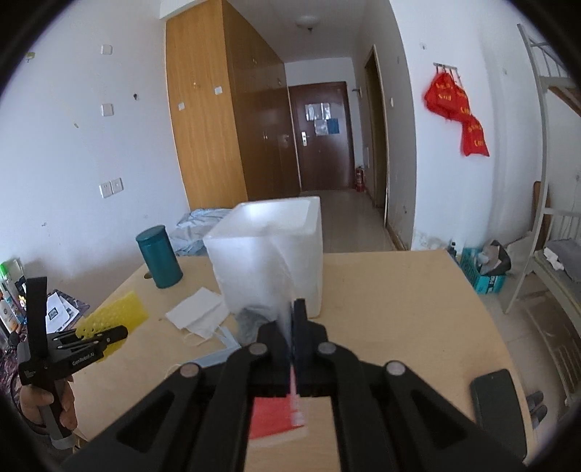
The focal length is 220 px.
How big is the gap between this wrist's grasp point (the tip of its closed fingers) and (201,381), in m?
0.074

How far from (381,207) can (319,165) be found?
1516 mm

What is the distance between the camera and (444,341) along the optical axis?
26.9 cm

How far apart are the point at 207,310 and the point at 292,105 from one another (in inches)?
156.70

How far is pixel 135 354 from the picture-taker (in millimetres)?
311

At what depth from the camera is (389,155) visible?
6.303 ft

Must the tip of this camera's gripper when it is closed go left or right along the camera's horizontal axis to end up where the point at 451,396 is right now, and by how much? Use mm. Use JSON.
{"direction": "right", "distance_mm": 214}

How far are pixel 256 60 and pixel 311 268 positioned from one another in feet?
8.337

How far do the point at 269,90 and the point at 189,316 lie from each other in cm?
277.7

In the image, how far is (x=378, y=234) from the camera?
2266 millimetres

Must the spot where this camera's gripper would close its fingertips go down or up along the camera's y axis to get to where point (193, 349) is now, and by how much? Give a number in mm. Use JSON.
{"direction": "down", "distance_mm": 140}

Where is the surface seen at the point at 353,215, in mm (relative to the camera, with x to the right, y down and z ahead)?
(816, -413, 2810)

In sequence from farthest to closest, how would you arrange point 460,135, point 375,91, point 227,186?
1. point 375,91
2. point 227,186
3. point 460,135

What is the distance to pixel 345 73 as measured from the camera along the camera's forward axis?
291.9 cm

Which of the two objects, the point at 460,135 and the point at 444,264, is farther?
the point at 460,135

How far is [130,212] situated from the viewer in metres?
1.190

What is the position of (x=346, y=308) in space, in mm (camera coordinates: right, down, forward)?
(100, 110, 383)

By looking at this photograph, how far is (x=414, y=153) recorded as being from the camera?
126.5 cm

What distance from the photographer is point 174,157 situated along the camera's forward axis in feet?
5.180

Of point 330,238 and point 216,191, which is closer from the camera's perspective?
point 216,191

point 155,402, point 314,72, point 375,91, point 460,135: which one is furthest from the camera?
point 314,72

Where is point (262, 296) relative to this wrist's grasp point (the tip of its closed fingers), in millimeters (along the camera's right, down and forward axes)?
(-48, 44, 229)

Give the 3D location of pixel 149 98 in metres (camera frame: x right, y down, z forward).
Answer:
(-1.093, -1.142, 1.162)

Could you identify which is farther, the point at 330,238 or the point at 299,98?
the point at 299,98

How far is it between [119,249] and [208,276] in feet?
3.431

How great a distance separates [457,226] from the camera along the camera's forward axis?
1.378m

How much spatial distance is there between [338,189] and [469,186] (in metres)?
2.898
